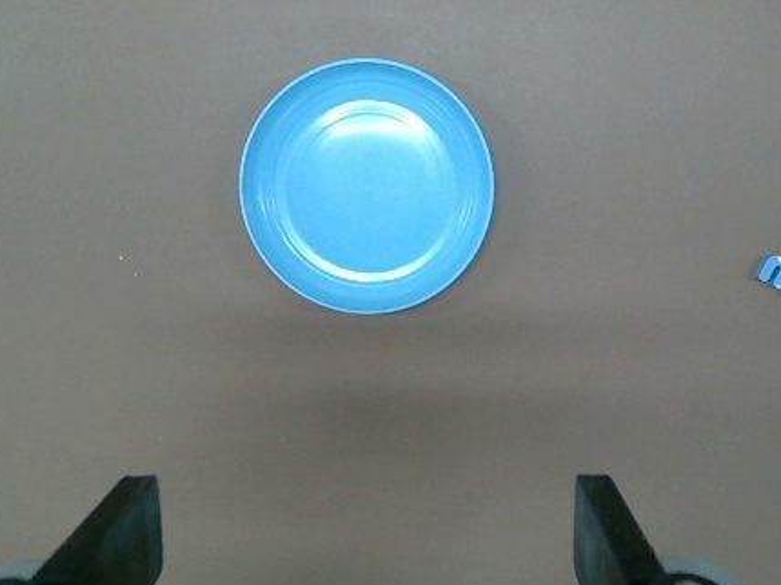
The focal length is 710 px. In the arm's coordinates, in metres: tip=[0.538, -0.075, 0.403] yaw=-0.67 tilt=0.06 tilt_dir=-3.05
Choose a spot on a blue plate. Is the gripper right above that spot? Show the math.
Blue plate: at (365, 171)
Spot straight below the gripper: (422, 240)
Offset right in the image ~ -0.044 m
Offset up in the image ~ 0.054 m
Image right, in the arm's axes = (cos(yaw), sin(yaw)) = (cos(-0.67), sin(-0.67)) = (0.784, -0.621)
Image up, in the arm's axes = (-sin(yaw), cos(yaw)) = (0.621, 0.784)
Move = offset right * image right + offset up * image up = -0.044 * (0.784, -0.621) + 0.054 * (0.621, 0.784) = (-0.001, 0.070) m
Goal = tip + move = (0.538, -0.075) + (-0.001, 0.070) = (0.537, -0.005) m
Distance to move = sqrt((-0.001)**2 + 0.070**2) = 0.070 m
Lined up (within 0.02 m)? 0.070 >= 0.02, so no
